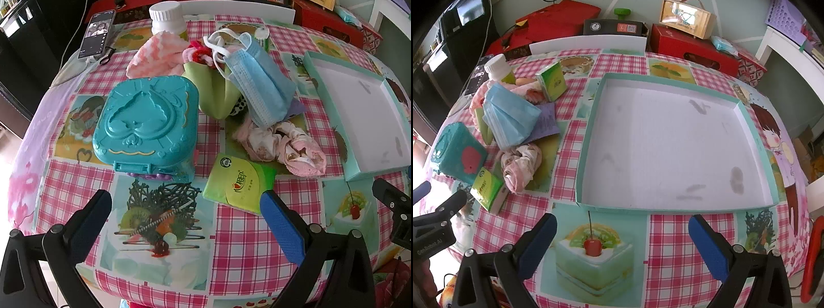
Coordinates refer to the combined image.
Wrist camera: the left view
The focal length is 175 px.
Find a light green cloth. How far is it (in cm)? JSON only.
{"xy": [214, 91], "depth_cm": 17.4}
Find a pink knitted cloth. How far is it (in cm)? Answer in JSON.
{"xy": [158, 56], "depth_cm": 21.1}
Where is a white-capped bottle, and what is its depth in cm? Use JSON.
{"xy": [167, 18], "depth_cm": 20.5}
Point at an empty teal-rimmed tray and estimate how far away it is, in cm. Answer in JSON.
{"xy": [325, 105], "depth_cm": 18.9}
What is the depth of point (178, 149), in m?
0.11
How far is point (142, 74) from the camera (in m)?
0.22
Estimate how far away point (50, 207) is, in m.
0.17
